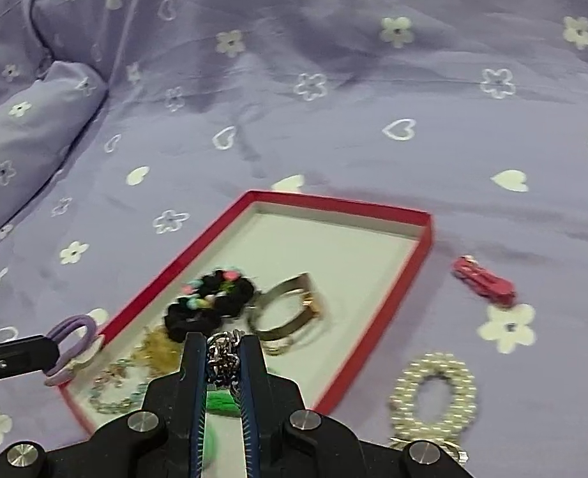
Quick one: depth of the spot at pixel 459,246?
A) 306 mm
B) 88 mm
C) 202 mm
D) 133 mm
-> A)
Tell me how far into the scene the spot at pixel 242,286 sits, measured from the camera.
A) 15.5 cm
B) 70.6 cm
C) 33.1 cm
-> C)
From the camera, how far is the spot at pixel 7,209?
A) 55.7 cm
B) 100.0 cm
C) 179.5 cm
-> A)
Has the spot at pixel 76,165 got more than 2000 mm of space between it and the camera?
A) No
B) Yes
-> A)
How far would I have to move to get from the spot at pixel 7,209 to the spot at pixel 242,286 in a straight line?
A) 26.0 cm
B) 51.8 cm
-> B)
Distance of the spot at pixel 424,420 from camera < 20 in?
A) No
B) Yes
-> B)
